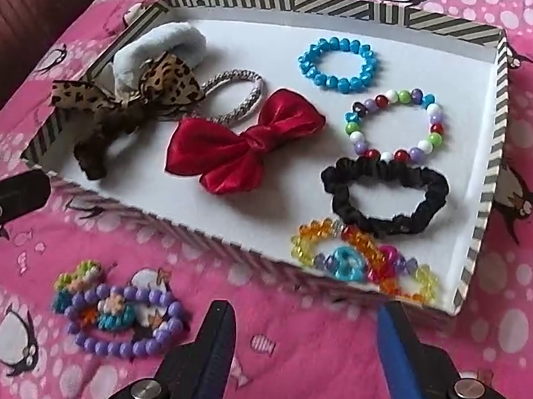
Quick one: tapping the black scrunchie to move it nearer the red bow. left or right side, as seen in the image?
right
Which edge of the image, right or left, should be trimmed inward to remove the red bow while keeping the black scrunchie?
left
